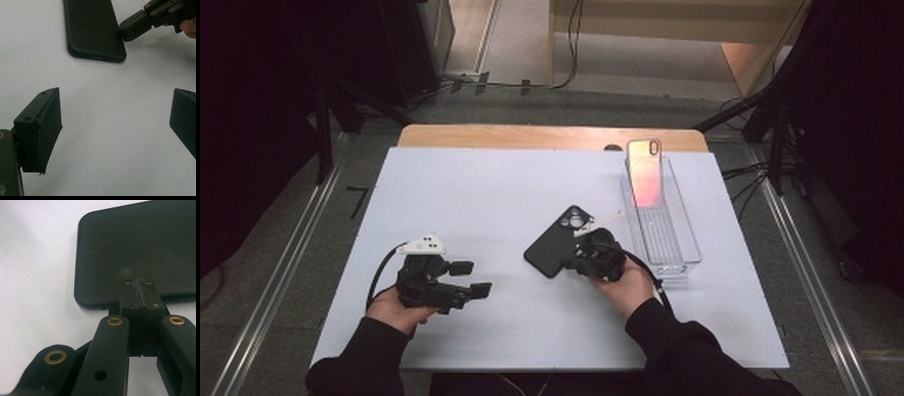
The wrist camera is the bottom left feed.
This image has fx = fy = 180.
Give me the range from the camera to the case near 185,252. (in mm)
100 mm

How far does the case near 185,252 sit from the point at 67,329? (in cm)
9.2 cm

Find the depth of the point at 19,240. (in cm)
17.0 cm

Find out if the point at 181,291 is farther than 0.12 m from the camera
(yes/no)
no

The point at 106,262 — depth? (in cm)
11.8 cm

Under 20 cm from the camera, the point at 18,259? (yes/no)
yes

